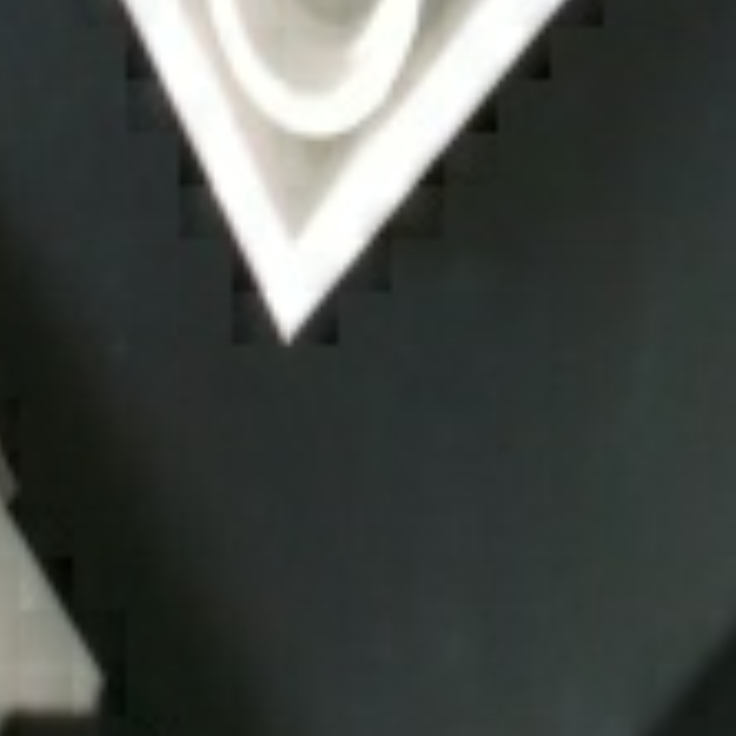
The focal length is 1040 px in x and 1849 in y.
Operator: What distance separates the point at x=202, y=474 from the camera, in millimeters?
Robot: Roughly 204 millimeters from the viewpoint.
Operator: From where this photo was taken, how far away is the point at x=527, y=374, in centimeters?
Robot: Depth: 19.4 centimeters.
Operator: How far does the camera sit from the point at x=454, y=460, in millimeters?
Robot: It's 199 millimeters away.
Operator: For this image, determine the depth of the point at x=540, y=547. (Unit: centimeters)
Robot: Close to 20.1 centimeters.
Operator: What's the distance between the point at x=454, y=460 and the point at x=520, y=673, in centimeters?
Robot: 2.9 centimeters or so.
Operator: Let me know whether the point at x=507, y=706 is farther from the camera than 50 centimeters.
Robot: No
